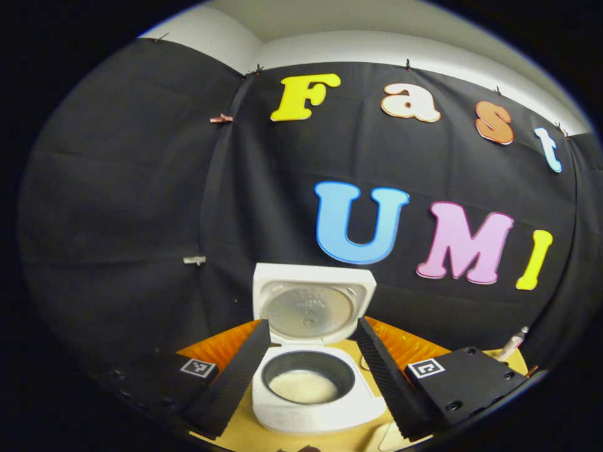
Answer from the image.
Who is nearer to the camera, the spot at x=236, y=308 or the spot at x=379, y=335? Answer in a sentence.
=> Between the spot at x=236, y=308 and the spot at x=379, y=335, the one that comes first in depth is the spot at x=379, y=335.
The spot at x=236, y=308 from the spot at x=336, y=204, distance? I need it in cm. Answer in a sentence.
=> The direct distance between the spot at x=236, y=308 and the spot at x=336, y=204 works out to 72.2 cm.
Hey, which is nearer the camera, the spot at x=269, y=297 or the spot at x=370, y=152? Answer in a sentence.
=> Between the spot at x=269, y=297 and the spot at x=370, y=152, the lens is nearest to the spot at x=269, y=297.
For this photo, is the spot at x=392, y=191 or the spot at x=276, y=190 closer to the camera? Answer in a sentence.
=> Between the spot at x=276, y=190 and the spot at x=392, y=191, the nearer to the camera turns out to be the spot at x=392, y=191.
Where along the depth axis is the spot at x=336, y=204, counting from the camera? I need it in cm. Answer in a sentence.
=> The camera's distance to the spot at x=336, y=204 comes out to 71.8 cm.
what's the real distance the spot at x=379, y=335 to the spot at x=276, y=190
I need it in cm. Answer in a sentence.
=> Measured point to point, the spot at x=379, y=335 and the spot at x=276, y=190 are 75.8 cm apart.
